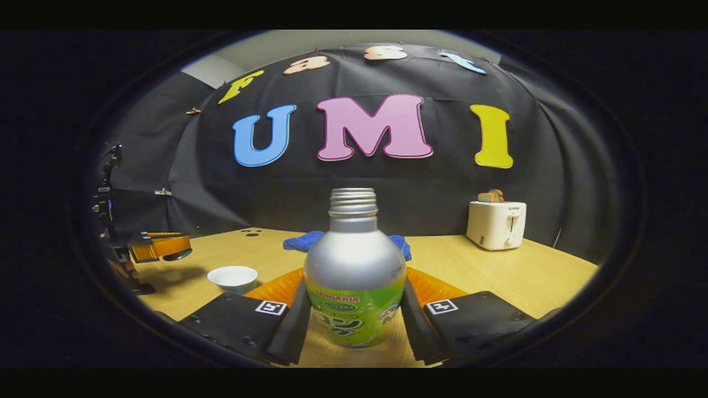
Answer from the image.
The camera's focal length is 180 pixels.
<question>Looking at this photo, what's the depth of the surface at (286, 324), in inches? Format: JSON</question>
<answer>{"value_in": 2.5}</answer>
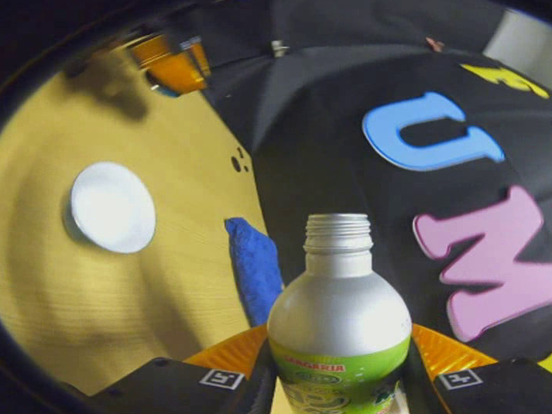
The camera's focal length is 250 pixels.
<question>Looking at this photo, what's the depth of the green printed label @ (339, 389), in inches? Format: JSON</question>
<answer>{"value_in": 3.0}</answer>
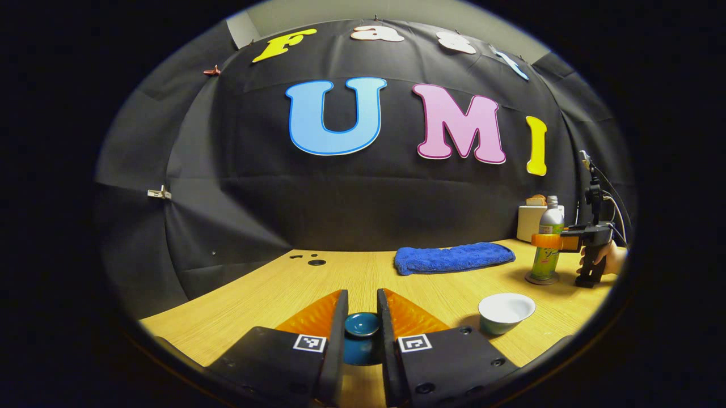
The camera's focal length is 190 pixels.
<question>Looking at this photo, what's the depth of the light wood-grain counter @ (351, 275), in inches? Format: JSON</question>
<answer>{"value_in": 16.4}</answer>
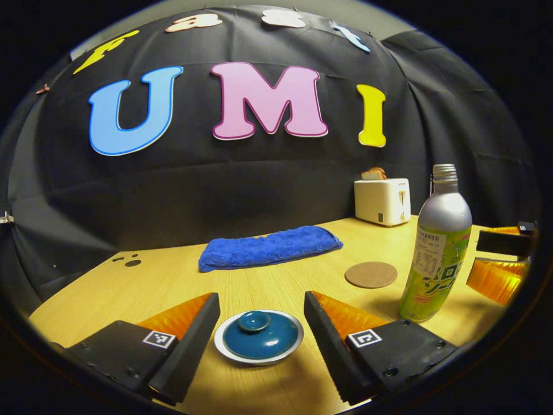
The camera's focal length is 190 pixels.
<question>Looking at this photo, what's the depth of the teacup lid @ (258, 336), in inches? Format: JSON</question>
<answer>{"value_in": 4.3}</answer>
